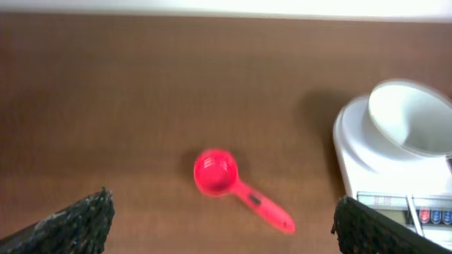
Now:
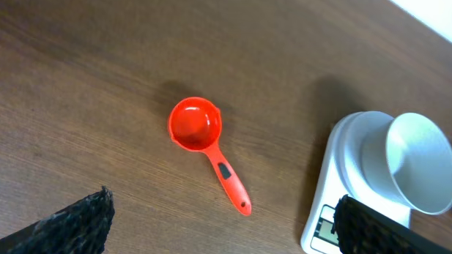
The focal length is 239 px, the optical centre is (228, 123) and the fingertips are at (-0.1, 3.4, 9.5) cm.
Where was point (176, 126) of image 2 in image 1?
[202, 181]
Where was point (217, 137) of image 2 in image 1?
[237, 176]
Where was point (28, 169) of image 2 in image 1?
out of view
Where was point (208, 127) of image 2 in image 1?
[226, 171]
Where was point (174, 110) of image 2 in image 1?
[196, 170]
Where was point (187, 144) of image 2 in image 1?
[216, 191]
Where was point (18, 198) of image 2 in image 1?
out of view
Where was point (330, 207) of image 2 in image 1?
[363, 193]
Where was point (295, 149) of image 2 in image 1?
[309, 158]
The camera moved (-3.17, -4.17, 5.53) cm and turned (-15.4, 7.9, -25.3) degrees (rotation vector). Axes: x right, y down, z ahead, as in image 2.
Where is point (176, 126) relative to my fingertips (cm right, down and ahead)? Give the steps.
In image 1: (202, 181)
Lens distortion: small
Corrected for the turn = (202, 181) rotated by (15.4, -7.9, 25.3) degrees = (161, 94)
Parallax in y = 94 - 126 = -32 px
Pixels from centre = 94 - 123 = -29 px
Depth = (focal length × move down - pixels from centre × move ahead) / parallax = (239 × (-4.17) - (-29) × 5.53) / (-32) = (-996.63 - (-160.37)) / (-32) = -836.26 / (-32) = 26.1 cm
Right of the camera = (x - centre x) × depth / focal length = (176 - 228) × 26.1 / 239 = -5.7 cm
Down from the camera = (y - centre y) × depth / focal length = (126 - 123) × 26.1 / 239 = 0.3 cm
Offset = (right, down, depth) - fingertips = (-5.7, 0.3, 26.1) - (-0.1, 3.4, 9.5) = (-5.6, -3.1, 16.6) cm
If I closed now, would that point be between the fingertips? no
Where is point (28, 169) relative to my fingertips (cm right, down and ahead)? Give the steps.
In image 1: out of view, so can't triangulate
Depth by eye ≈ 22.2 cm
Right of the camera ≈ -18.9 cm
Down from the camera ≈ 4.3 cm
Offset = (right, down, depth) - fingertips = (-18.9, 4.3, 22.2) - (-0.1, 3.4, 9.5) = (-18.8, 0.9, 12.7) cm
If I closed now, would that point be between the fingertips? no
